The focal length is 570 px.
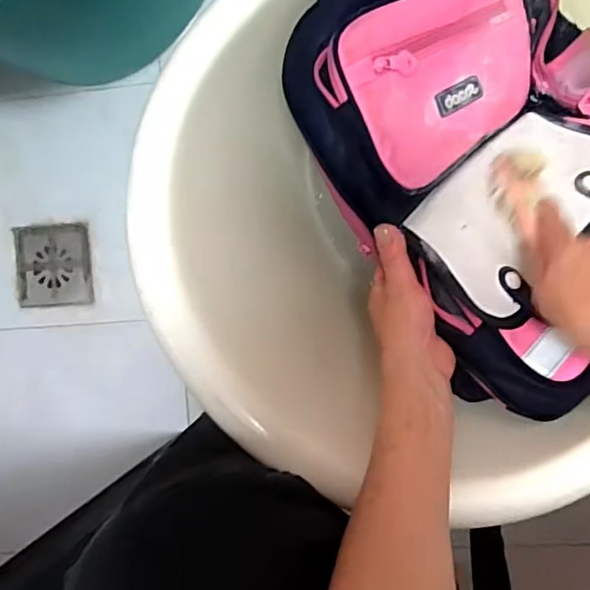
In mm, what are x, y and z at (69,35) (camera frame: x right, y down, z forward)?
(-270, -315, 700)

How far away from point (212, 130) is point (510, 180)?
9.61 inches

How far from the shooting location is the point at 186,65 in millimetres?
415

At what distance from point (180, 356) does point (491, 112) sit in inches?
13.26

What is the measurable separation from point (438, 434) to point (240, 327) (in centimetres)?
16.9

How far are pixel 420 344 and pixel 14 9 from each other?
0.552 metres

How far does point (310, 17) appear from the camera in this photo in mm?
438

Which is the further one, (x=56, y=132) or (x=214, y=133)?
(x=56, y=132)

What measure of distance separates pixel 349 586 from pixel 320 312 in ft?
0.800

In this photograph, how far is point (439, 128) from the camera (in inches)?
17.96

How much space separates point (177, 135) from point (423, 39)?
0.680 feet

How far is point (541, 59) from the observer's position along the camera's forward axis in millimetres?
522

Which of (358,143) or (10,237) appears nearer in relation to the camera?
(358,143)

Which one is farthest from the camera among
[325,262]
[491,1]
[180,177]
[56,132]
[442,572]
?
[56,132]

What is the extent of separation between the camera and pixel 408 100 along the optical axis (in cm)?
43.5

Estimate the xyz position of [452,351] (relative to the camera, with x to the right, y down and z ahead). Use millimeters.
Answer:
(122, 43, 432)

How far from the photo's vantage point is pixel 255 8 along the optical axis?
42.1 centimetres

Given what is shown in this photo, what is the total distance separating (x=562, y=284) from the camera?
36.5cm

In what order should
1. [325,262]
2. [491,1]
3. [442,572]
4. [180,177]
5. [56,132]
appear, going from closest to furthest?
[442,572], [180,177], [491,1], [325,262], [56,132]

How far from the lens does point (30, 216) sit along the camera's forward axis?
2.593ft

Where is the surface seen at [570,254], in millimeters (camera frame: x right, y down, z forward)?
(186, -27, 366)

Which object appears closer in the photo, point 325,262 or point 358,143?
point 358,143

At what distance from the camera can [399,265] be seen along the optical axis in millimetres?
418
